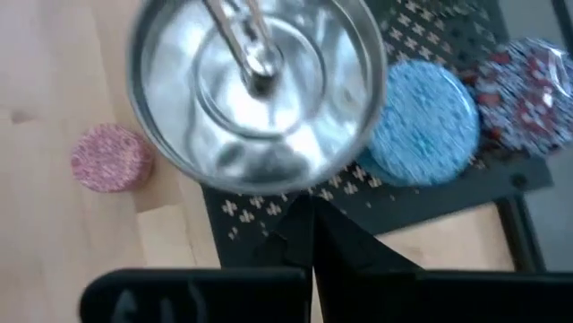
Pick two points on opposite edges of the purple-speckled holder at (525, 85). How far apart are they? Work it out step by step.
True size ~ 5.8 cm
Edges: (523, 39), (523, 150)
Size in pixels = 150 - 39 = 111 px
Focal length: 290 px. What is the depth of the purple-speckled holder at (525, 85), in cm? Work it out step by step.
Distance from the camera = focal length * true size / size in pixels = 290 * 5.8 / 111 = 15.2 cm
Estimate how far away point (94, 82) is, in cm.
29.6
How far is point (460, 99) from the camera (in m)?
0.144
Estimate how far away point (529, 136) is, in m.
0.145
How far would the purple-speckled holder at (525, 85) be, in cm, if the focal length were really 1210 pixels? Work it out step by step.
Distance from the camera = focal length * true size / size in pixels = 1210 * 5.8 / 111 = 63.2 cm
